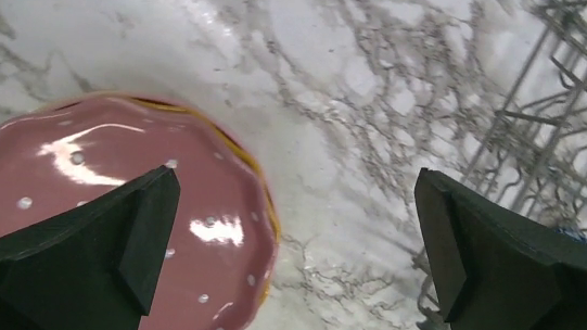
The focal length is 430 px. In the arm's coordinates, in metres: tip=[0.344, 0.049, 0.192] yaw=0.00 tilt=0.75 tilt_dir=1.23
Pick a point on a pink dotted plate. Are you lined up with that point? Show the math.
Pink dotted plate: pixel (56, 157)
Where the gripper would land, going straight down: (233, 109)
Error right in the picture ≈ -0.109 m
Error up in the picture ≈ -0.017 m
Picture right, in the arm's axes = (cos(yaw), sin(yaw)) = (cos(0.00), sin(0.00)) = (1.000, 0.000)
Picture up, in the arm's axes = (-sin(yaw), cos(yaw)) = (0.000, 1.000)
Move = error right * picture right + error up * picture up = -0.109 * (1.000, 0.000) + (-0.017) * (0.000, 1.000) = (-0.109, -0.017) m
Goal = tip + move = (0.344, 0.049) + (-0.109, -0.017) = (0.235, 0.032) m
Distance to move = sqrt((-0.109)^2 + (-0.017)^2) = 0.110 m
Lined up (within 0.02 m)? 0.110 >= 0.02, so no
